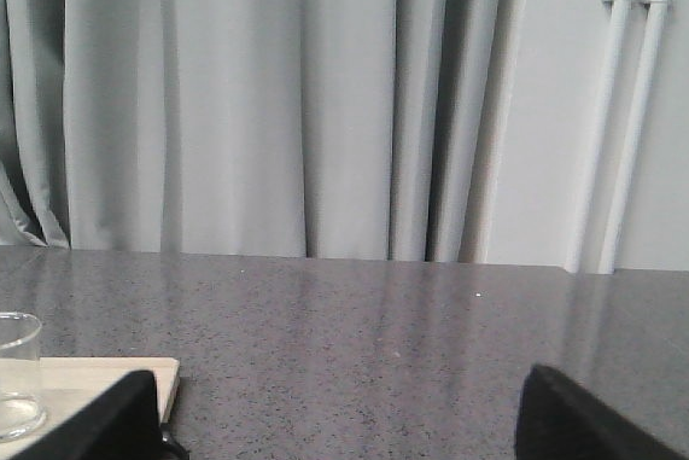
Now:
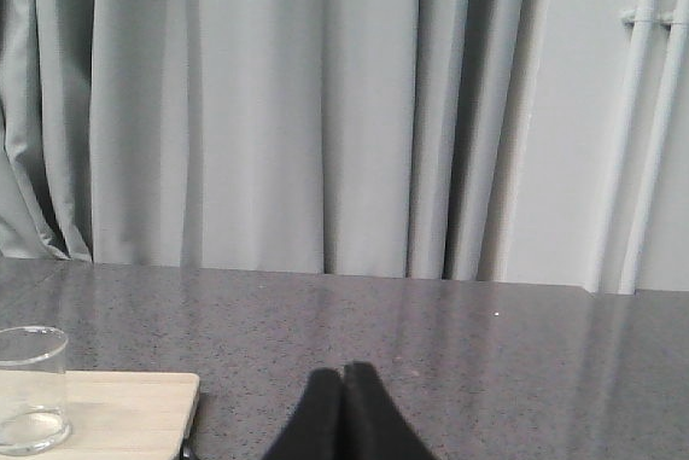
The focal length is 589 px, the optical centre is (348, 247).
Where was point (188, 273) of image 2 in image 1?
[168, 258]
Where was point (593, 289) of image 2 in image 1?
[573, 269]
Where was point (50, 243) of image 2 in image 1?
[25, 229]
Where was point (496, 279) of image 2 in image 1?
[477, 260]
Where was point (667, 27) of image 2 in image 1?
[646, 5]
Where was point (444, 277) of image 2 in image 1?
[426, 259]
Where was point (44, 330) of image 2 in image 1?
[16, 316]
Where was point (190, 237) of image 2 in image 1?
[169, 222]
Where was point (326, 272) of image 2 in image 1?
[308, 256]
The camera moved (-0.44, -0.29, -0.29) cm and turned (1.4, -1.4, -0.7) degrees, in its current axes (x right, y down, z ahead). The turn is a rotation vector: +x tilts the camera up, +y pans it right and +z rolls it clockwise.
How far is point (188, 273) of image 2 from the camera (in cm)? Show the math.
Match in image 1: (168, 258)
Lens distortion: small
Corrected for the turn = (168, 258) rotated by (-1.4, 1.4, 0.7) degrees = (183, 270)
Disparity in x = 183 − 188 = -5 px, too small to triangulate
Depth by eye ≈ 74.4 cm
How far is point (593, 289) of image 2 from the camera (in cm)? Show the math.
Match in image 1: (573, 269)
Lens distortion: small
Corrected for the turn = (573, 269) rotated by (-1.4, 1.4, 0.7) degrees = (590, 287)
Disparity in x = 590 − 593 = -3 px, too small to triangulate
Depth by eye ≈ 80.2 cm
